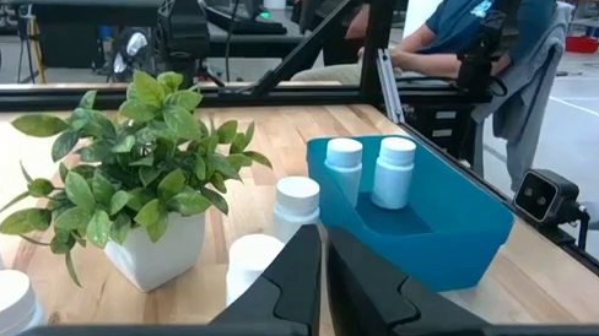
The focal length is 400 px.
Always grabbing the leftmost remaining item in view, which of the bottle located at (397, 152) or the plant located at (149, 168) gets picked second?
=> the bottle
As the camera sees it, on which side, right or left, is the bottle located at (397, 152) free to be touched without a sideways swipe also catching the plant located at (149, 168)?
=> right
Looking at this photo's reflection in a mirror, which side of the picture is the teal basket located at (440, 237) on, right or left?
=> left
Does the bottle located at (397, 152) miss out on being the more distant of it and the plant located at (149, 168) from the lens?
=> no
